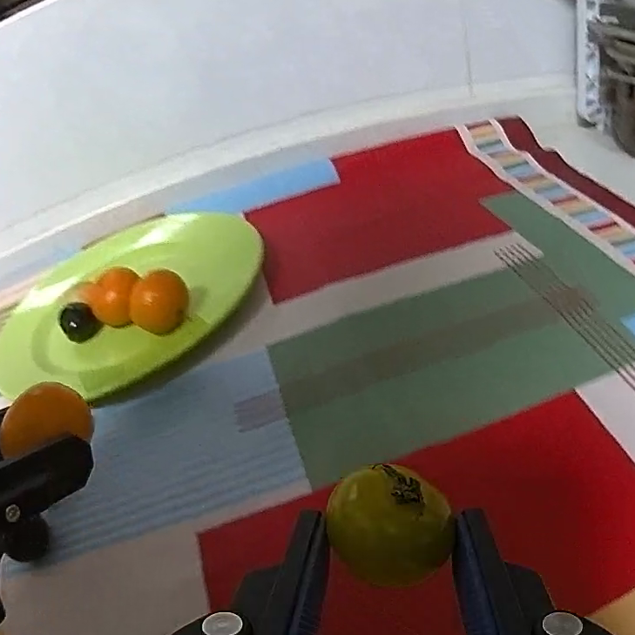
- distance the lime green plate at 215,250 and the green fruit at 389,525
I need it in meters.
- about 0.320 meters
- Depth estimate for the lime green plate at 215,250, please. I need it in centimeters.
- about 37.4 centimeters
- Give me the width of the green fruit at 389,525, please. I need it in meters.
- about 0.026 meters
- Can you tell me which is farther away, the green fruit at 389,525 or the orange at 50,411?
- the orange
